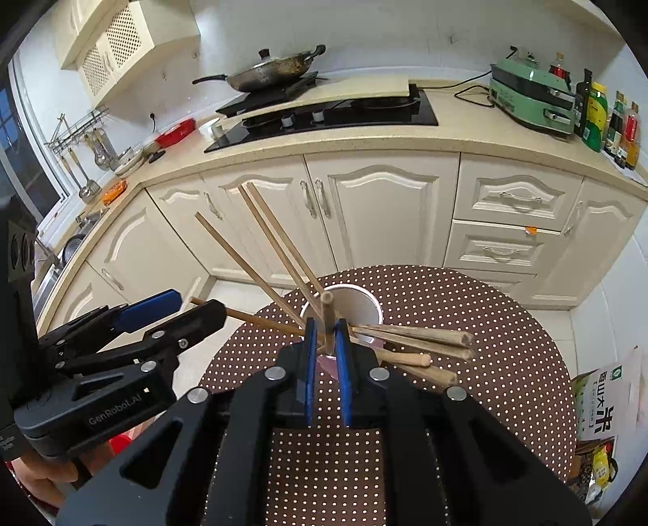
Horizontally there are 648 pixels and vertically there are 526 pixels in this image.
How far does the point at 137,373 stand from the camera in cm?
6.5

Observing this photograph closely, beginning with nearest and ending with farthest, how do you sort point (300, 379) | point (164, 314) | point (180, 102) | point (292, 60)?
point (300, 379), point (164, 314), point (292, 60), point (180, 102)

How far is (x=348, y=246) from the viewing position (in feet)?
2.78

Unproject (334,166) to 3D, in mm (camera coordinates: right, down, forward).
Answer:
(29, -251, 611)

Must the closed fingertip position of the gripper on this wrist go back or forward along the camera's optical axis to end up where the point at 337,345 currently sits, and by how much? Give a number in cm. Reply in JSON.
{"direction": "back", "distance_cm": 2.9}

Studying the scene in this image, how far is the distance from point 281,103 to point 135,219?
776 millimetres

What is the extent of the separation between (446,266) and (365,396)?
825 mm

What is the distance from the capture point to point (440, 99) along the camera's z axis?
0.63m

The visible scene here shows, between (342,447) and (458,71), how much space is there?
1.18 metres

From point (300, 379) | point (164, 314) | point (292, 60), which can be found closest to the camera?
point (300, 379)

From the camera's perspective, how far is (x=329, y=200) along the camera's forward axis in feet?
2.33

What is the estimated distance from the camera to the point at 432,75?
71.9 cm

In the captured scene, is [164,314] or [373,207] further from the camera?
[373,207]

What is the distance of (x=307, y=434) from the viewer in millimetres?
248

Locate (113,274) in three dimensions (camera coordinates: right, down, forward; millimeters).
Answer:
(-857, 46, 752)

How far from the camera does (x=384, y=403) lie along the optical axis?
0.07 m

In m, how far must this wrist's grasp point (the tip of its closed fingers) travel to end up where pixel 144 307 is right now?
0.13

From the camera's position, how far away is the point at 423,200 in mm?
618

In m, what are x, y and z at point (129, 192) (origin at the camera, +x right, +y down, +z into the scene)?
(-0.821, -0.302, 0.795)

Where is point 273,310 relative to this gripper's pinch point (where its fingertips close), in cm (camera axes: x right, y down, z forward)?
(-7.8, 3.6, 24.9)

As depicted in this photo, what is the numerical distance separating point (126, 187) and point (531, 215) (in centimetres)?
156.7

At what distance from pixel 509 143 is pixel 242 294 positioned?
1315mm

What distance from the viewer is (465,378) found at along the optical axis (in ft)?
0.81

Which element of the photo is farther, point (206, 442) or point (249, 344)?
point (249, 344)

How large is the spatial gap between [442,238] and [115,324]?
775 mm

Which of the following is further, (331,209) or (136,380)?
(331,209)

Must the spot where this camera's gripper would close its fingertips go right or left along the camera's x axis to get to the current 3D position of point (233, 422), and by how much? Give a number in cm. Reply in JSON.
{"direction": "left", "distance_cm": 2.6}
